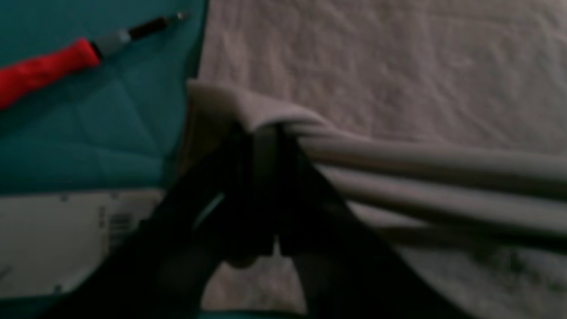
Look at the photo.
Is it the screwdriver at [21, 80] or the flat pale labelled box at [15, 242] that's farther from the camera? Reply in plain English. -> Of the screwdriver at [21, 80] and the flat pale labelled box at [15, 242], the one farther from the camera is the screwdriver.
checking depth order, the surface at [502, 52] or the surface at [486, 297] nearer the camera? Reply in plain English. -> For the surface at [502, 52] versus the surface at [486, 297], closer to the camera is the surface at [486, 297].
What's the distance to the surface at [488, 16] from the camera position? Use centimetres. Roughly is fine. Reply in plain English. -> The camera sees the surface at [488, 16] at a depth of 23 cm.
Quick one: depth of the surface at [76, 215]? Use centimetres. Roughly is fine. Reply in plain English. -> The camera sees the surface at [76, 215] at a depth of 14 cm.
